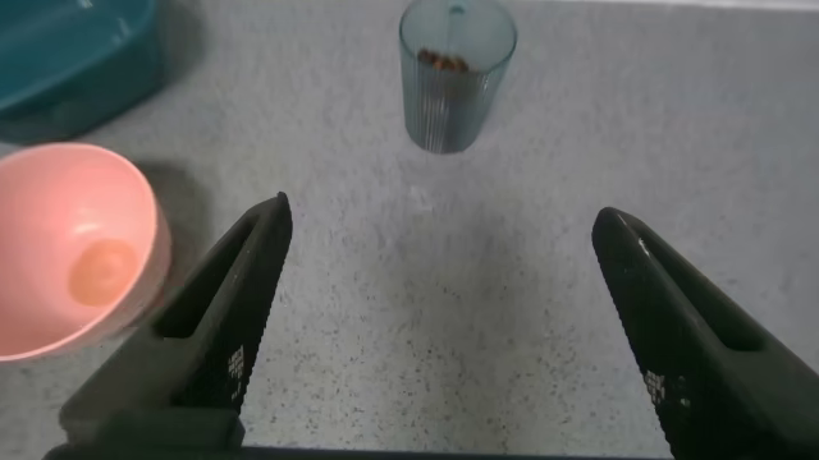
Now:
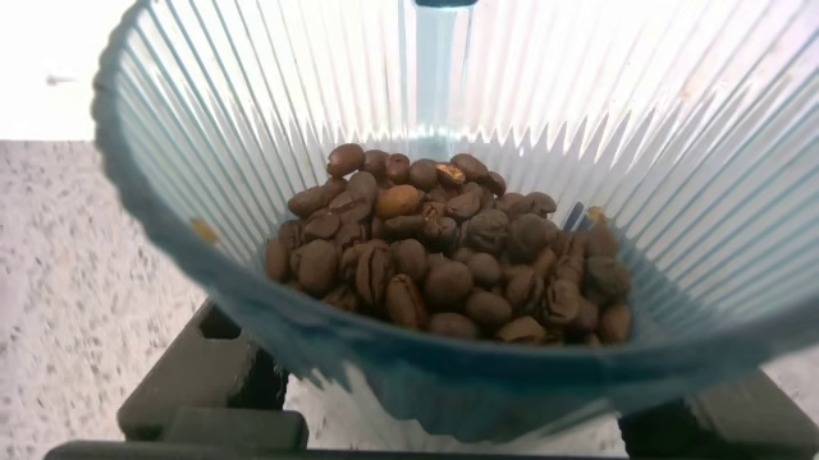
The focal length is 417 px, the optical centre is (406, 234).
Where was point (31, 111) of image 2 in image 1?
out of view
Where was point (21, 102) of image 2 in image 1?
out of view
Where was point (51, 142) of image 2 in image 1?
out of view
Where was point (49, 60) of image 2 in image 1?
out of view
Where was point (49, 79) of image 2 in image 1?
out of view
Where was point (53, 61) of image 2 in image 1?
out of view
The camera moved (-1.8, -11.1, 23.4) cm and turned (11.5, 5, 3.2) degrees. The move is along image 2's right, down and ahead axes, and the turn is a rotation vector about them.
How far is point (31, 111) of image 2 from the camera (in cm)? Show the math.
Match in image 1: out of view, so can't triangulate
Depth by eye ≈ 23.8 cm
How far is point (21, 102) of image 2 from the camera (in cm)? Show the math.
Match in image 1: out of view, so can't triangulate
Depth by eye ≈ 23.3 cm
